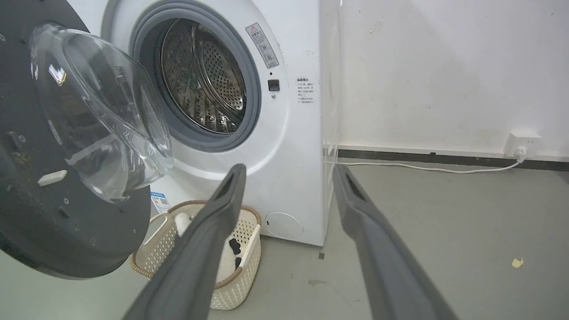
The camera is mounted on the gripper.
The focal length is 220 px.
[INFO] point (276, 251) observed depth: 0.659 meters.
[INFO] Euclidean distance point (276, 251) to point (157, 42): 0.647 meters.
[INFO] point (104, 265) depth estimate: 0.276 meters.
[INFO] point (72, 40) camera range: 0.288 meters.
